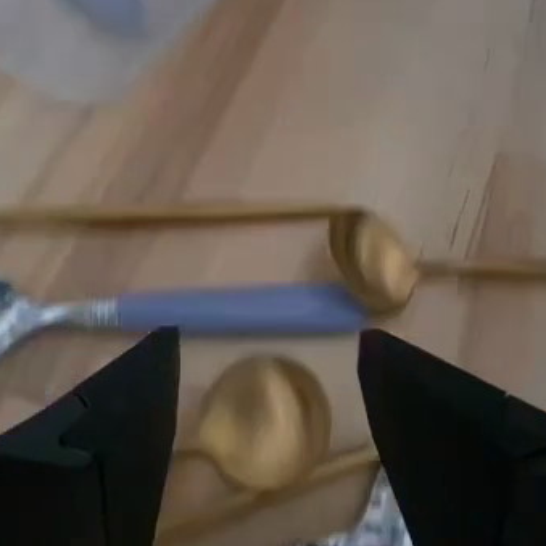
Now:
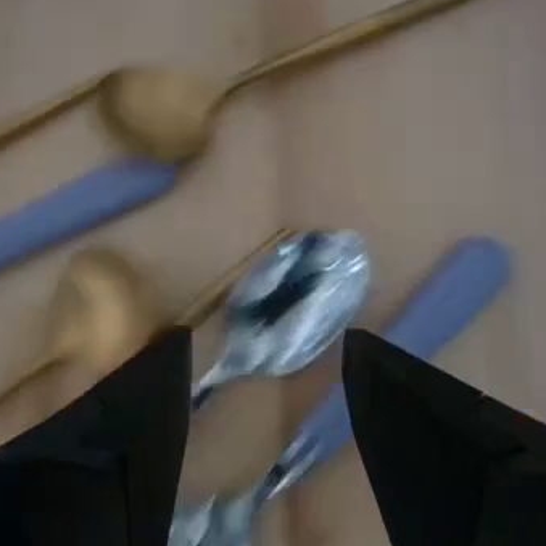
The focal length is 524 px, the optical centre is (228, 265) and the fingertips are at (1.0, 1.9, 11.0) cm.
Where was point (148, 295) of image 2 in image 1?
[316, 428]
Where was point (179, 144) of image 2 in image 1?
[382, 297]
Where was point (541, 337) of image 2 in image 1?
out of view
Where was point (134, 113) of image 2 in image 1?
[360, 254]
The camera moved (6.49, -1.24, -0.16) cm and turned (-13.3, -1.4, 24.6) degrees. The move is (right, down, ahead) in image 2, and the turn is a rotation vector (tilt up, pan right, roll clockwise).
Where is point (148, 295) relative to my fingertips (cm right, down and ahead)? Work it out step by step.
Same point in image 1: (316, 428)
Lens distortion: small
With the camera's turn undone = (316, 428) rotated by (13.3, 1.4, -24.6) degrees = (359, 254)
Disparity in x = 359 - 148 = 211 px
Pixels from centre = 359 - 228 = 131 px
Depth = (focal length * move right - pixels from centre * move ahead) / disparity = (524 * 6.49 - 131 * (-0.16)) / 211 = (3400.76 - (-20.96)) / 211 = 3421.72 / 211 = 16.2 cm
Right of the camera = (x - centre x) * depth / focal length = (148 - 228) * 16.2 / 524 = -2.5 cm
Down from the camera = (y - centre y) * depth / focal length = (295 - 265) * 16.2 / 524 = 0.9 cm
From the fingertips = (right, down, depth) - fingertips = (-2.5, 0.9, 16.2) - (1.0, 1.9, 11.0) = (-3.5, -1.0, 5.2) cm
If I closed now, would that point be between the fingertips? no
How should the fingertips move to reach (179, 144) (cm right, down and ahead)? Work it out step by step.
Same point in image 1: (382, 297)
Lens distortion: small
With the camera's turn undone = (382, 297) rotated by (13.3, 1.4, -24.6) degrees = (373, 105)
Disparity in x = 373 - 179 = 194 px
Pixels from centre = 373 - 228 = 145 px
Depth = (focal length * move right - pixels from centre * move ahead) / disparity = (524 * 6.49 - 145 * (-0.16)) / 194 = (3400.76 - (-23.2)) / 194 = 3423.96 / 194 = 17.6 cm
Right of the camera = (x - centre x) * depth / focal length = (179 - 228) * 17.6 / 524 = -1.6 cm
Down from the camera = (y - centre y) * depth / focal length = (144 - 265) * 17.6 / 524 = -4.1 cm
From the fingertips = (right, down, depth) - fingertips = (-1.6, -4.1, 17.6) - (1.0, 1.9, 11.0) = (-2.6, -6.0, 6.6) cm
If I closed now, would that point be between the fingertips? no
